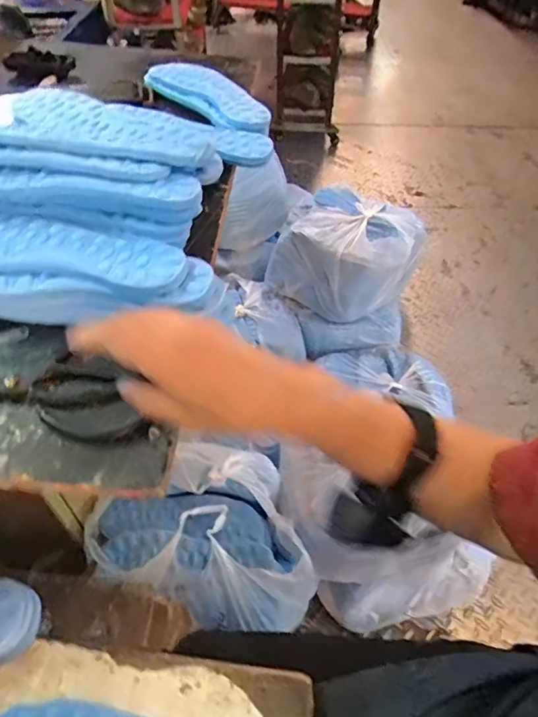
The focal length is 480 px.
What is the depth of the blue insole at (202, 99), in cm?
71.4
